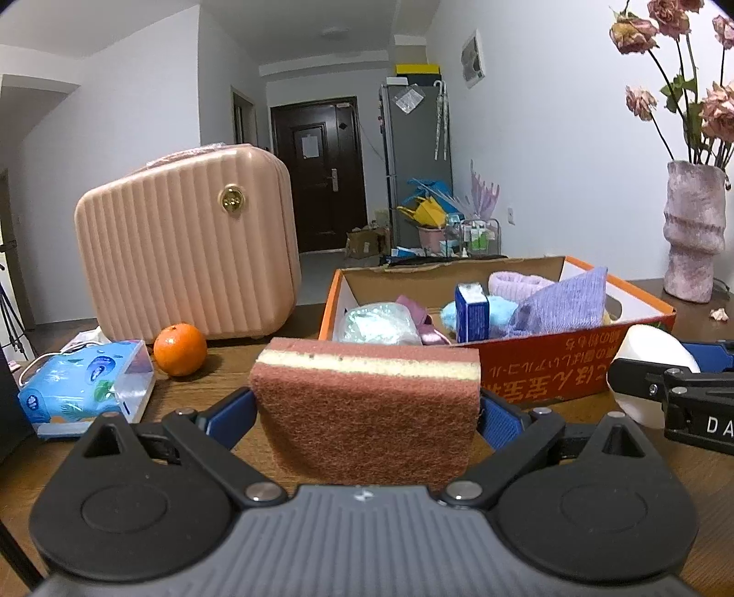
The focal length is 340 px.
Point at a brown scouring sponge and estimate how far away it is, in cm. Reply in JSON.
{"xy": [345, 413], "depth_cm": 13.1}
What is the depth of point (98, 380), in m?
0.231
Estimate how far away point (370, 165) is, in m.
4.336
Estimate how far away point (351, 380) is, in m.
0.128
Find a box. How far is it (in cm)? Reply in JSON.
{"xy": [533, 369], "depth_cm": 23.1}
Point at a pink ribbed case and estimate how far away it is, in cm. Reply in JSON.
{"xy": [164, 253], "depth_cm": 35.6}
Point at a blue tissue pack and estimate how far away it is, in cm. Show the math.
Position in the image: (472, 305)
Edge pixels: (456, 313), (489, 312)
Size in the image = sqrt((489 - 456)^2 + (313 - 312)^2) = 33 px
Real size: about 2.8 cm
Distance = focal length * real size / size in the image = 340 * 2.8 / 33 = 28.8 cm
